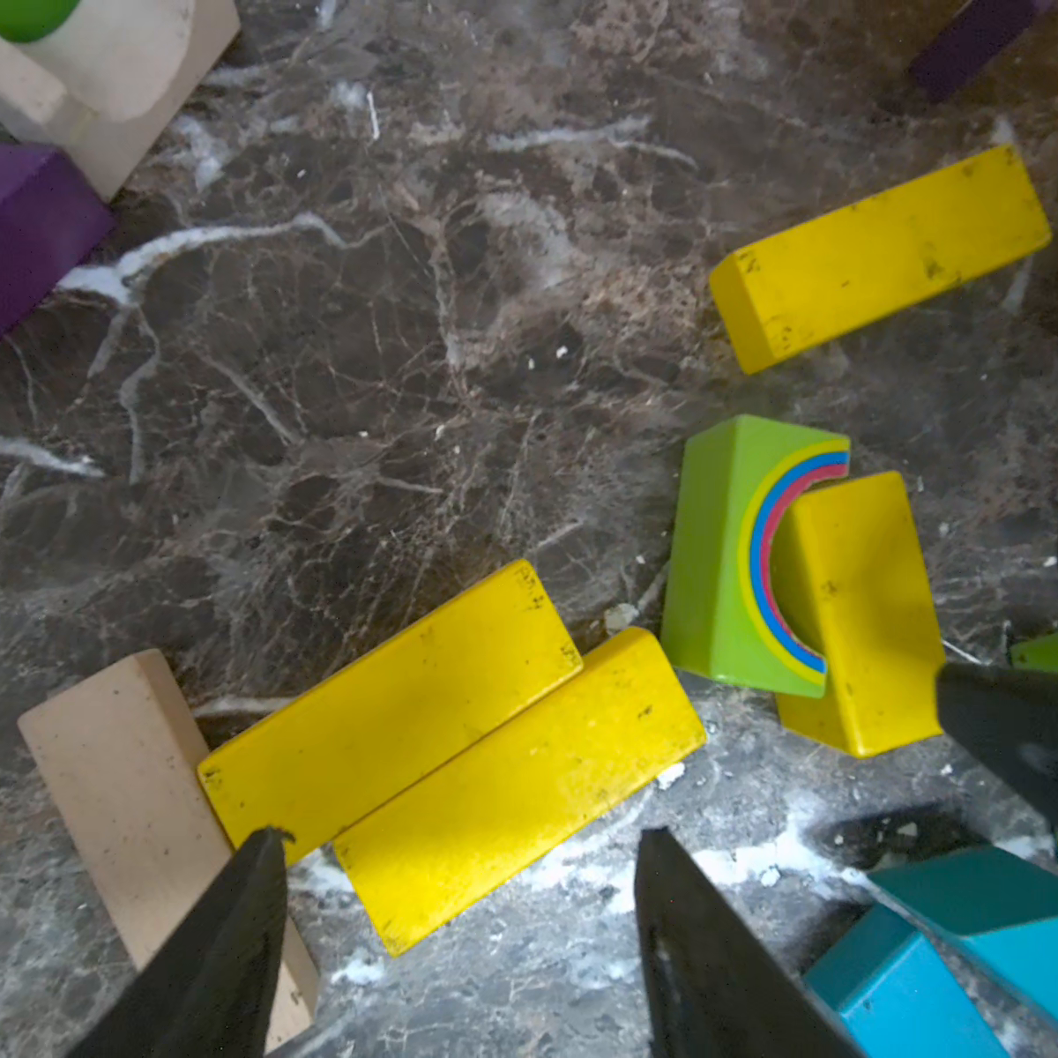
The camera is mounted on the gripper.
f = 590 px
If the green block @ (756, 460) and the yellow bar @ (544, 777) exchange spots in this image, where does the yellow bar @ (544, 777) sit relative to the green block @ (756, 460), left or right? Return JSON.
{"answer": "right"}
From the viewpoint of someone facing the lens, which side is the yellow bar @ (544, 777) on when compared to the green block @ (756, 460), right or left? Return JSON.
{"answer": "right"}
